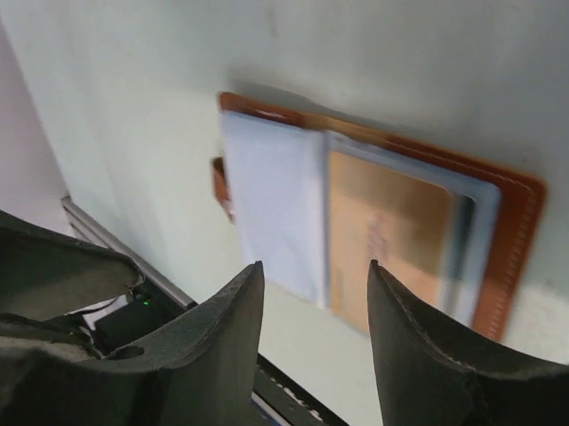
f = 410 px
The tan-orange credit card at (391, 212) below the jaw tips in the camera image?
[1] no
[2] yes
1
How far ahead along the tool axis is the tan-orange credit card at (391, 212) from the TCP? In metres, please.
0.019 m
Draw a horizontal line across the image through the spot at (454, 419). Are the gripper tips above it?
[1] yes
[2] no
1
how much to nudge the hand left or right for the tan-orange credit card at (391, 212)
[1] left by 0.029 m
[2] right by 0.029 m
2
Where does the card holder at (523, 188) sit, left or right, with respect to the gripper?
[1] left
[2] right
2
